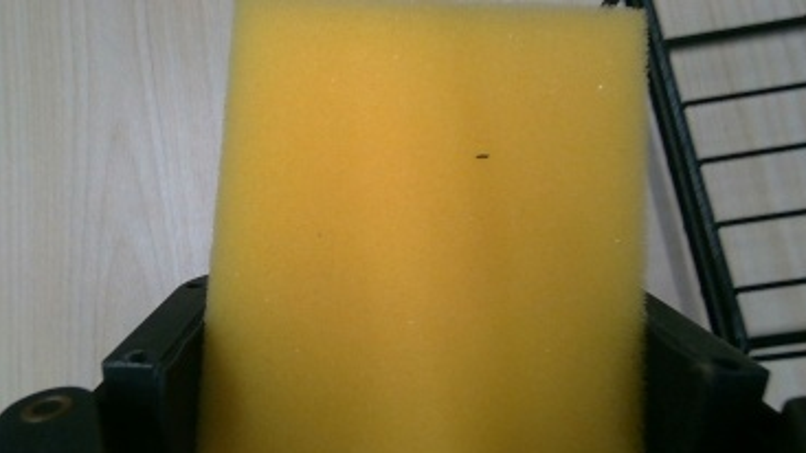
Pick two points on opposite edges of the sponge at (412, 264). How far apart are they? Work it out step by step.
Real size ≈ 6.7 cm
Endpoints: (212, 262), (643, 268)
Size in the image = sqrt((643 - 212)^2 + (268 - 262)^2) = 431 px
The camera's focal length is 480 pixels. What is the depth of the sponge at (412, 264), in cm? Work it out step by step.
Depth = focal length * real size / size in the image = 480 * 6.7 / 431 = 7.5 cm
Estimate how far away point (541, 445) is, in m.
0.070
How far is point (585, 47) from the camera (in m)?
0.073
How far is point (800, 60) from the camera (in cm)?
16.6
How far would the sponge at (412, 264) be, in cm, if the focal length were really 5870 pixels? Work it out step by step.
Depth = focal length * real size / size in the image = 5870 * 6.7 / 431 = 91.3 cm
